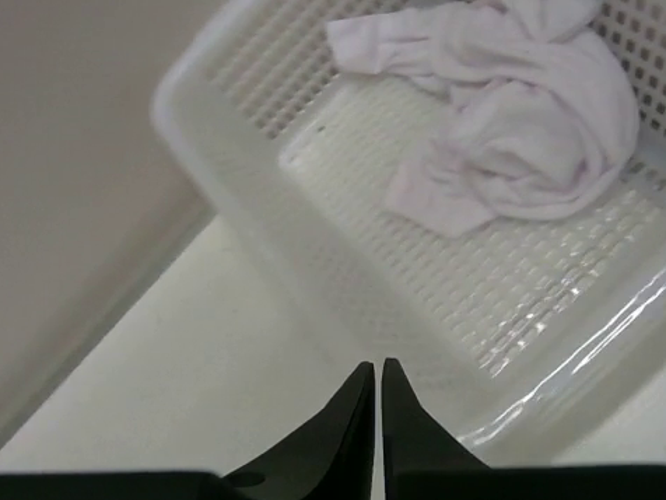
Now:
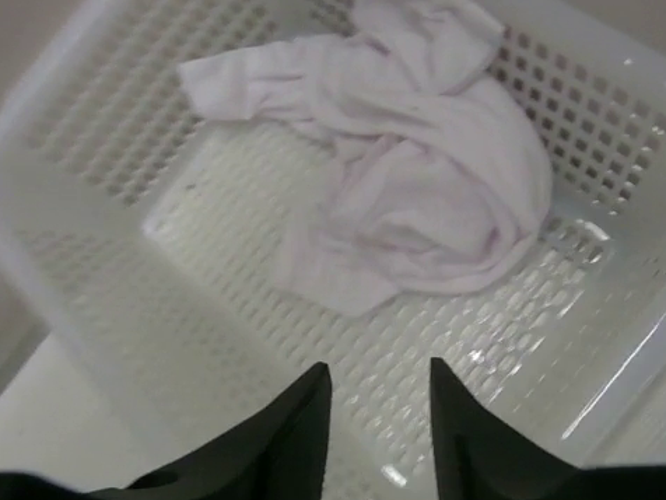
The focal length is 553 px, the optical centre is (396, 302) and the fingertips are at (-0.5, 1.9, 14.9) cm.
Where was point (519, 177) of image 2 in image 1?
[610, 113]
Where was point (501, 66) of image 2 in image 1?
[603, 21]
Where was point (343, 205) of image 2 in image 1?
[455, 132]
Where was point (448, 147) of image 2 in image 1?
[551, 84]
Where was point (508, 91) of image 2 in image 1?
[607, 44]
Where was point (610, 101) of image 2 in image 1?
out of view
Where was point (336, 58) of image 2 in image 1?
[460, 18]
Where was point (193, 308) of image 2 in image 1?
[316, 222]
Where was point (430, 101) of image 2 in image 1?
[539, 47]
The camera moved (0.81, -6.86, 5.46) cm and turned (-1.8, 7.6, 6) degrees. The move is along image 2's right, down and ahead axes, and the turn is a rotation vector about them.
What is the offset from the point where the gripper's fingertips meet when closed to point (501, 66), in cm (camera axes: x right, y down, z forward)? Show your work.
In image 1: (603, 21)
Lens distortion: small
Corrected for the turn = (603, 21) rotated by (1.8, -7.6, -6) degrees = (495, -7)
Shift in y = -7 - 66 = -73 px
Pixels from centre = -7 - 302 = -309 px
Depth = (focal length × move down - pixels from centre × move ahead) / shift = (553 × (-6.86) - (-309) × 5.46) / (-73) = (-3793.58 - (-1687.14)) / (-73) = -2106.44 / (-73) = 28.9 cm
Right of the camera = (x - centre x) × depth / focal length = (501 - 396) × 28.9 / 553 = 5.5 cm
Down from the camera = (y - centre y) × depth / focal length = (66 - 302) × 28.9 / 553 = -12.3 cm
From the fingertips = (right, down, depth) - fingertips = (5.5, -12.3, 28.9) - (-0.5, 1.9, 14.9) = (6.0, -14.2, 14.0) cm
Between the fingers? no
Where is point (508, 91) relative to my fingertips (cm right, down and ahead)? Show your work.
In image 1: (607, 44)
Lens distortion: small
Corrected for the turn = (607, 44) rotated by (1.8, -7.6, -6) degrees = (501, 16)
Shift in y = 16 - 91 = -75 px
Pixels from centre = 16 - 302 = -286 px
Depth = (focal length × move down - pixels from centre × move ahead) / shift = (553 × (-6.86) - (-286) × 5.46) / (-75) = (-3793.58 - (-1561.56)) / (-75) = -2232.02 / (-75) = 29.8 cm
Right of the camera = (x - centre x) × depth / focal length = (508 - 396) × 29.8 / 553 = 6.0 cm
Down from the camera = (y - centre y) × depth / focal length = (91 - 302) × 29.8 / 553 = -11.4 cm
From the fingertips = (right, down, depth) - fingertips = (6.0, -11.4, 29.8) - (-0.5, 1.9, 14.9) = (6.5, -13.3, 14.9) cm
Between the fingers? no
